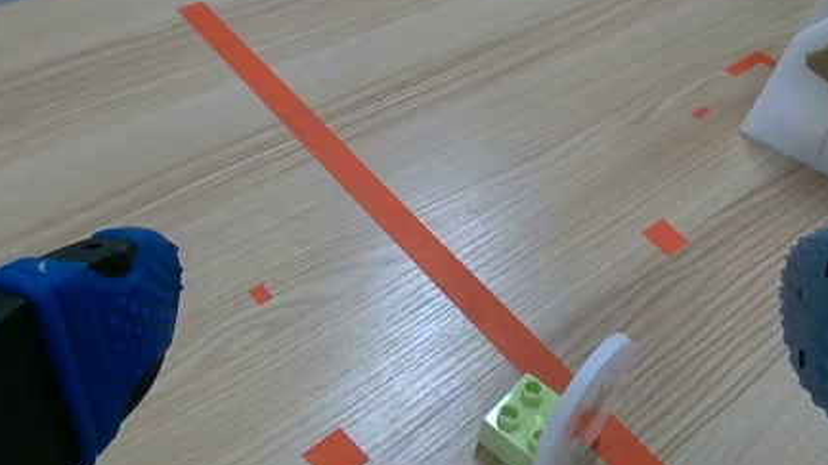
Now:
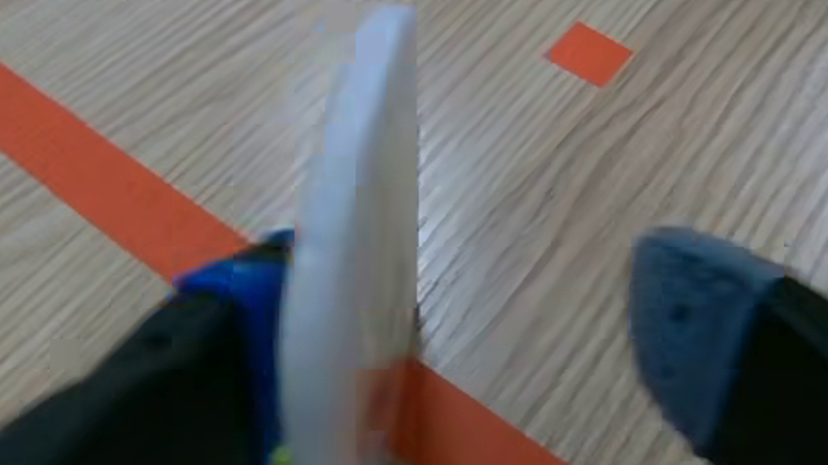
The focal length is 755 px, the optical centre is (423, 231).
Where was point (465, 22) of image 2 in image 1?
[604, 204]
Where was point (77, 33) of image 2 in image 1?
[404, 160]
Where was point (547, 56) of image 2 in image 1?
[643, 233]
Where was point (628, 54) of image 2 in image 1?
[685, 242]
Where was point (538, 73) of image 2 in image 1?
[636, 241]
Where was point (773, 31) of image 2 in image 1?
[767, 249]
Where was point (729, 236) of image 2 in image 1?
[715, 342]
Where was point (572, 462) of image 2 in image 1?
[617, 416]
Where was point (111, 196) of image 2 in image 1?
[419, 246]
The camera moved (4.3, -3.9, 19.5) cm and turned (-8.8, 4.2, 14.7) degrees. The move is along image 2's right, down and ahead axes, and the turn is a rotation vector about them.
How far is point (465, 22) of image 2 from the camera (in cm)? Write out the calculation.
In image 1: (604, 204)
Lens distortion: small
Corrected for the turn = (604, 204) rotated by (8.8, -4.2, -14.7) degrees = (522, 50)
Shift in x = 522 - 465 = 57 px
Pixels from centre = 522 - 423 = 99 px
Depth = (focal length * move right - pixels from centre * move ahead) / shift = (755 * 4.3 - 99 * 19.5) / 57 = (3246.5 - 1930.5) / 57 = 1316 / 57 = 23.1 cm
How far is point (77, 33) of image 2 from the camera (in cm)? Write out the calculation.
In image 1: (404, 160)
Lens distortion: small
Corrected for the turn = (404, 160) rotated by (8.8, -4.2, -14.7) degrees = (315, 56)
Shift in x = 315 - 77 = 238 px
Pixels from centre = 315 - 423 = -108 px
Depth = (focal length * move right - pixels from centre * move ahead) / shift = (755 * 4.3 - (-108) * 19.5) / 238 = (3246.5 - (-2106)) / 238 = 5352.5 / 238 = 22.5 cm
